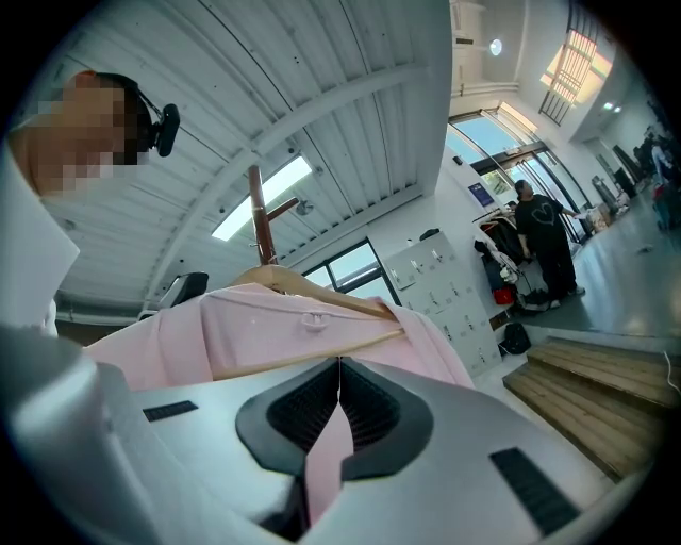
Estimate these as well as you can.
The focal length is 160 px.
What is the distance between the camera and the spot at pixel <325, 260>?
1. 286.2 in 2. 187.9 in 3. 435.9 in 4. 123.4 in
4
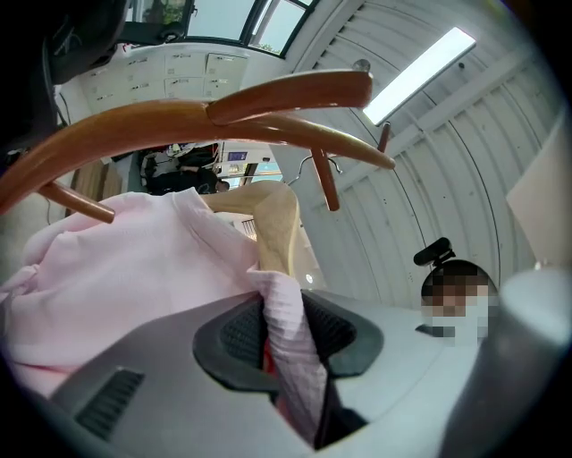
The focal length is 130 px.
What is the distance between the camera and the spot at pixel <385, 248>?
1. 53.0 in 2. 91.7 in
1
